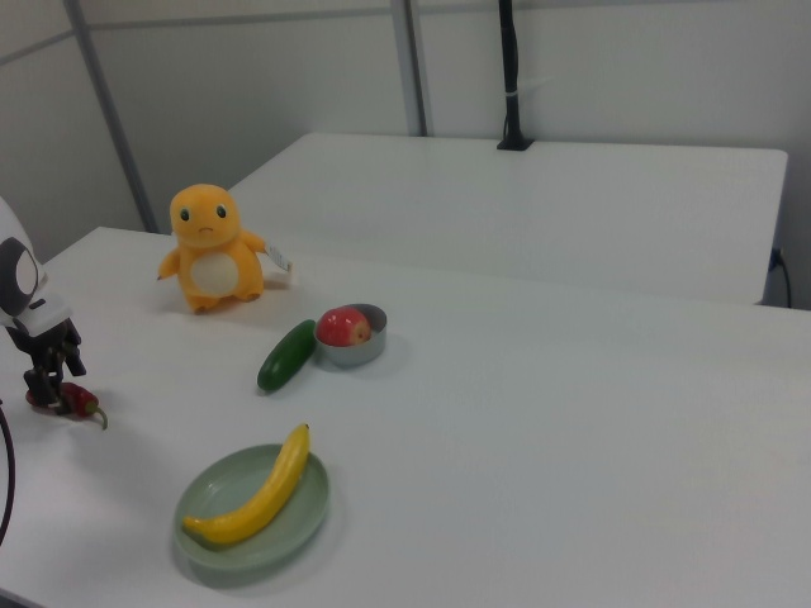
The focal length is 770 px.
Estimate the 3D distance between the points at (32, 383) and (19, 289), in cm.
19.8
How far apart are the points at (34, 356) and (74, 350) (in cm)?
8.7
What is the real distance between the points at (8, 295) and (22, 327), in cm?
11.0
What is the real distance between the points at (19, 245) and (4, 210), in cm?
5.1
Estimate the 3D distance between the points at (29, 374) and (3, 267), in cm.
21.2
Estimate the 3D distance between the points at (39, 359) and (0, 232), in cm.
21.6
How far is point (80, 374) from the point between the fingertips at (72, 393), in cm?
4.2
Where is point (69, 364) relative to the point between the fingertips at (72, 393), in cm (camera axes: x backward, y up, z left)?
-1.8, 4.5, 1.4
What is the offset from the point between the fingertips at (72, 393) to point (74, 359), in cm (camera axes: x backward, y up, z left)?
-1.2, 5.3, 0.3
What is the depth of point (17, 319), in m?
1.04
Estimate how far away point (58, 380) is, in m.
1.14
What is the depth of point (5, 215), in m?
1.01
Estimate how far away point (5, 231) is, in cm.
100.1
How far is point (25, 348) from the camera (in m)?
1.11
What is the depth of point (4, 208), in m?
1.01
